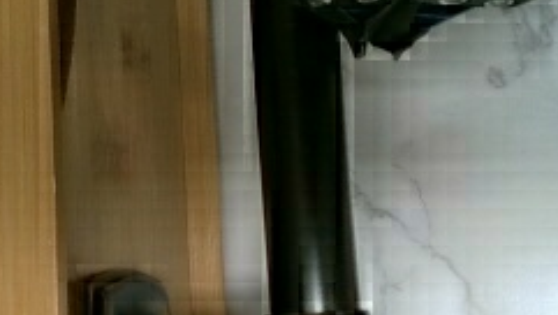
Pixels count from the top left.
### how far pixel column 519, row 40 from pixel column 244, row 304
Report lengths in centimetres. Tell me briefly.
11.5 centimeters

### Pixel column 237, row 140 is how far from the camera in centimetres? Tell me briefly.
It's roughly 22.7 centimeters from the lens.

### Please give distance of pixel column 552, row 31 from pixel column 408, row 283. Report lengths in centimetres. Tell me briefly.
roughly 8.6 centimeters

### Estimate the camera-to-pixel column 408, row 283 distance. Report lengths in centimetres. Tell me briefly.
21.8 centimeters, roughly.

